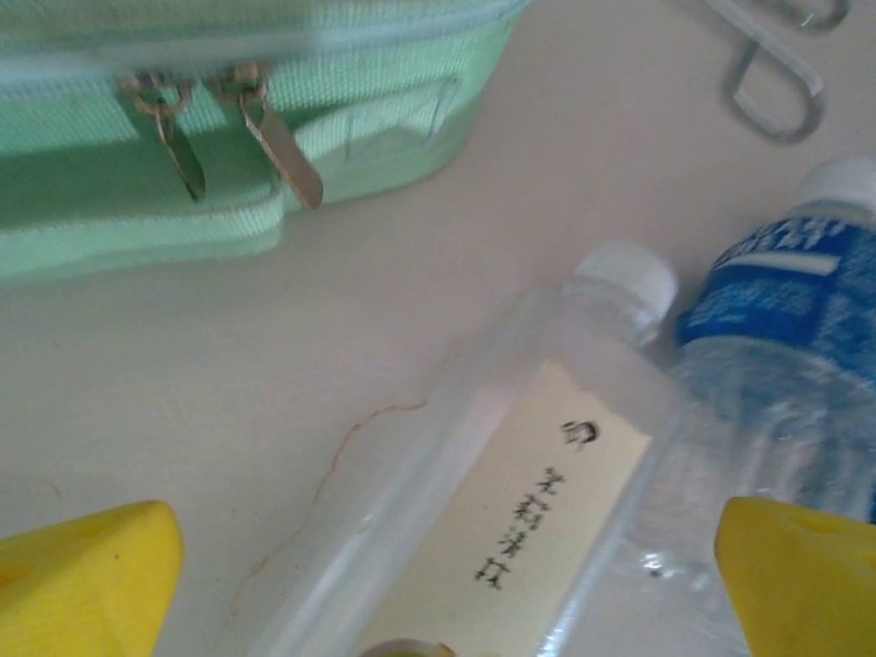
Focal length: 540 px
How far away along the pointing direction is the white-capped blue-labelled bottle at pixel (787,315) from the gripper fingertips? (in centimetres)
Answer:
6.8 centimetres
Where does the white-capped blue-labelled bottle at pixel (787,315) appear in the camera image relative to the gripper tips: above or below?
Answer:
above
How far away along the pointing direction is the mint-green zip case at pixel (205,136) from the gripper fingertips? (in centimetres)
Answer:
5.2 centimetres
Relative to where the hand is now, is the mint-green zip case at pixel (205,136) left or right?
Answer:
left
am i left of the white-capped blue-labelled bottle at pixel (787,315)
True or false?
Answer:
true
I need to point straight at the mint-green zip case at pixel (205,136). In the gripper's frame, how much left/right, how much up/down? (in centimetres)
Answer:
left 5.2 centimetres and up 5.9 centimetres
